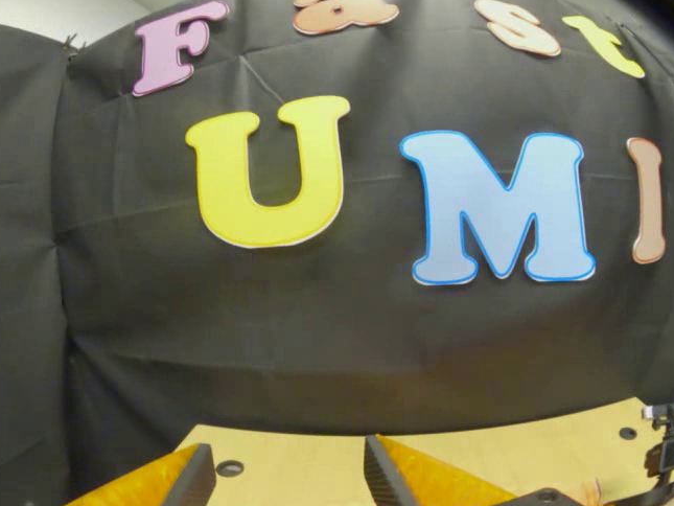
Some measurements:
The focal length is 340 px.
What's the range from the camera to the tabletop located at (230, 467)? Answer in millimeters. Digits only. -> 493
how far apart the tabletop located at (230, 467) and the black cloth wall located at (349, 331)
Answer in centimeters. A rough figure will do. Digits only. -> 39
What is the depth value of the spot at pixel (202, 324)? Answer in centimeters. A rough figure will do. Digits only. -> 65
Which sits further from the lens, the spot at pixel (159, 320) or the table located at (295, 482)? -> spot at pixel (159, 320)
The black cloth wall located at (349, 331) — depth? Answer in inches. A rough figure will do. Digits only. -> 24
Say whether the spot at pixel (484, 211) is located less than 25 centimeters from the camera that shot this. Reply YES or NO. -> NO
